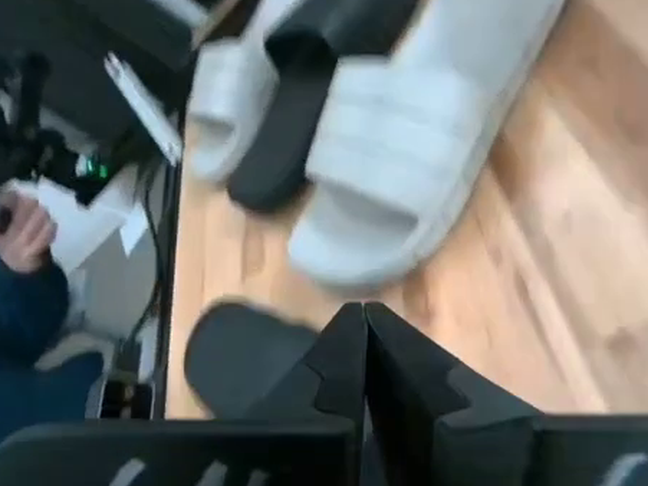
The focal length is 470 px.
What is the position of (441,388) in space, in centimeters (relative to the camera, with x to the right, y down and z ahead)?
(1.7, 2.0, 6.5)

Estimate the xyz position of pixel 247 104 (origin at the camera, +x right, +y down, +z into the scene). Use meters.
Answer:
(-0.071, -0.130, 0.437)

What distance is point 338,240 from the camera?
0.282 meters

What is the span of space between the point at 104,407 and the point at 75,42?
1.443 ft

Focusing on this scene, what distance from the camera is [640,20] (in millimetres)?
228

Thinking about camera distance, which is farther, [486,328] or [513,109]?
[513,109]

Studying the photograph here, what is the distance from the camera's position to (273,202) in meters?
0.352

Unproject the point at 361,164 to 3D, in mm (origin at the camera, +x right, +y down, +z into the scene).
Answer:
(20, -42, 249)

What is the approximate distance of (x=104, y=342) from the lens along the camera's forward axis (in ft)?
3.173

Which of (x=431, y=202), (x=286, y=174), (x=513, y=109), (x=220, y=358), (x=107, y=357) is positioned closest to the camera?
(x=431, y=202)

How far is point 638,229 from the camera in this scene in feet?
0.633

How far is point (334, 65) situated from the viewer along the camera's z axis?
0.351m

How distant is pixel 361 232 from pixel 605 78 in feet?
0.481

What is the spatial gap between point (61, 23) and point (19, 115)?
8.71 inches

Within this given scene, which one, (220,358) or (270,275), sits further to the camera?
(270,275)

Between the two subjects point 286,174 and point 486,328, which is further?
point 286,174

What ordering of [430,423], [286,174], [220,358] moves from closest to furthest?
[430,423]
[220,358]
[286,174]

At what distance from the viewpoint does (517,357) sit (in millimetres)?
207

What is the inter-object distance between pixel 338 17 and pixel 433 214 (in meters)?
0.179

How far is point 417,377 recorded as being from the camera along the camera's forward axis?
6.9 cm

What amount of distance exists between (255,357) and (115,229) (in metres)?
3.221

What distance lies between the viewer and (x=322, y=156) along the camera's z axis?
27.2cm

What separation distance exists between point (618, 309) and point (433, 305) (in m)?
0.086
